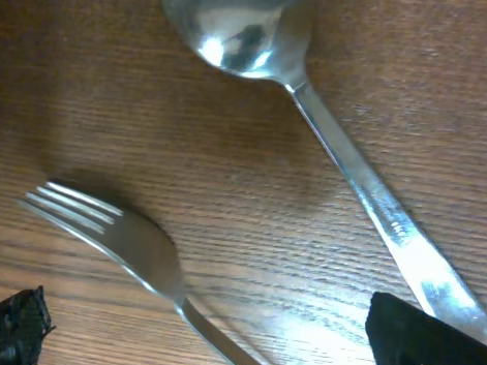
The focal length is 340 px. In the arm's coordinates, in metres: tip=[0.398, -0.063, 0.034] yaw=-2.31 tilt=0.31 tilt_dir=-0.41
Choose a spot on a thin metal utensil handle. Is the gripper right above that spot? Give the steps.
Thin metal utensil handle: pixel (447, 299)
Going straight down, the gripper lands at: (214, 256)
Error right in the picture ≈ 0.090 m
Error up in the picture ≈ -0.013 m
Picture right, in the arm's axes = (cos(yaw), sin(yaw)) = (cos(-2.31), sin(-2.31)) = (-0.674, -0.739)
Picture up, in the arm's axes = (-sin(yaw), cos(yaw)) = (0.739, -0.674)
Move = error right · picture right + error up · picture up = 0.090 · (-0.674, -0.739) + (-0.013) · (0.739, -0.674) = (-0.070, -0.058) m
Target = tip + move = (0.398, -0.063) + (-0.070, -0.058) = (0.328, -0.121) m
Distance to move = √((-0.070)² + (-0.058)²) = 0.091 m
Lined up (within 0.02 m)? 0.091 ≥ 0.02, so no
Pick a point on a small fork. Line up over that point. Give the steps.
Small fork: pixel (116, 231)
Going straight down, the gripper lands at: (214, 256)
Error right in the picture ≈ -0.038 m
Error up in the picture ≈ 0.013 m
Picture right, in the arm's axes = (cos(yaw), sin(yaw)) = (cos(-2.31), sin(-2.31)) = (-0.674, -0.739)
Picture up, in the arm's axes = (-sin(yaw), cos(yaw)) = (0.739, -0.674)
Move = error right · picture right + error up · picture up = -0.038 · (-0.674, -0.739) + 0.013 · (0.739, -0.674) = (0.035, 0.019) m
Target = tip + move = (0.398, -0.063) + (0.035, 0.019) = (0.433, -0.044) m
Distance to move = √(0.035² + 0.019²) = 0.040 m
Lined up before the move (within 0.02 m)? 0.040 ≥ 0.02, so no
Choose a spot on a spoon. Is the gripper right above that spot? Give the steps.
Spoon: pixel (246, 35)
Going straight down, the gripper lands at: (214, 256)
Error right in the picture ≈ 0.011 m
Error up in the picture ≈ 0.083 m
Picture right, in the arm's axes = (cos(yaw), sin(yaw)) = (cos(-2.31), sin(-2.31)) = (-0.674, -0.739)
Picture up, in the arm's axes = (-sin(yaw), cos(yaw)) = (0.739, -0.674)
Move = error right · picture right + error up · picture up = 0.011 · (-0.674, -0.739) + 0.083 · (0.739, -0.674) = (0.054, -0.064) m
Target = tip + move = (0.398, -0.063) + (0.054, -0.064) = (0.452, -0.127) m
Distance to move = √(0.054² + (-0.064)²) = 0.084 m
Lined up (within 0.02 m)? 0.084 ≥ 0.02, so no
